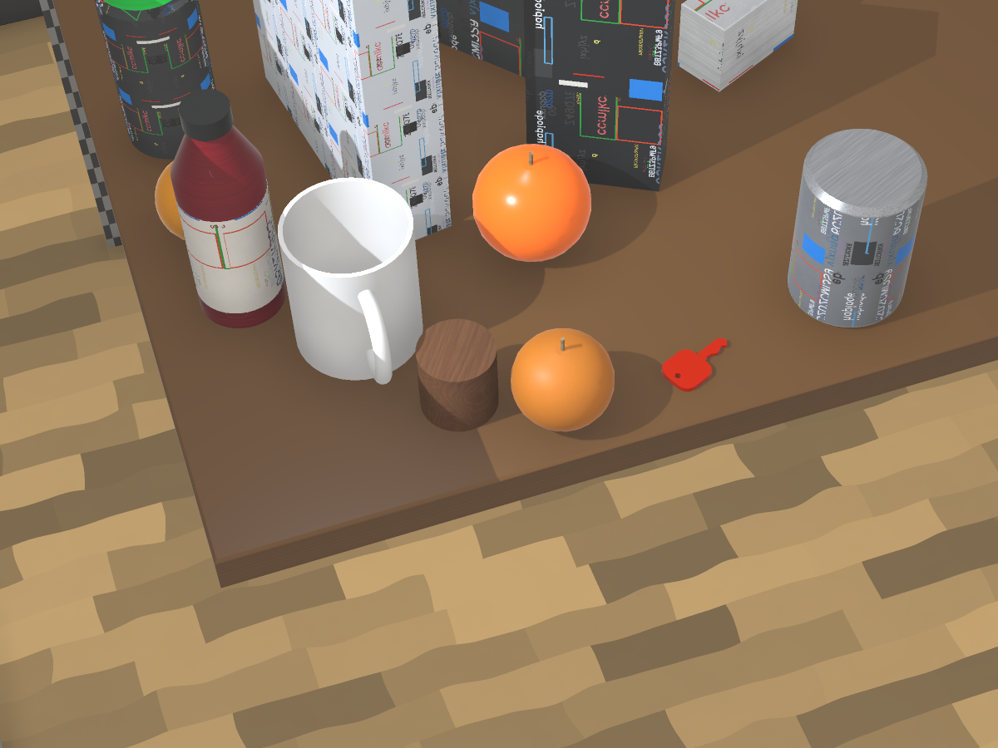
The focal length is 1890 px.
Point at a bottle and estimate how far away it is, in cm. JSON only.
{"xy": [226, 215], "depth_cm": 113.0}
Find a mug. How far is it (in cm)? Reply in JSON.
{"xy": [354, 304], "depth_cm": 112.6}
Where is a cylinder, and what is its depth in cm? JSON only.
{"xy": [457, 375], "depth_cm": 112.1}
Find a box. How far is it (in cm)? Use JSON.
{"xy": [731, 36], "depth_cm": 130.0}
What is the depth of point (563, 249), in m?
1.215
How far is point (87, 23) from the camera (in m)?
1.398
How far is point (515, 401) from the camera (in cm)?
114.1
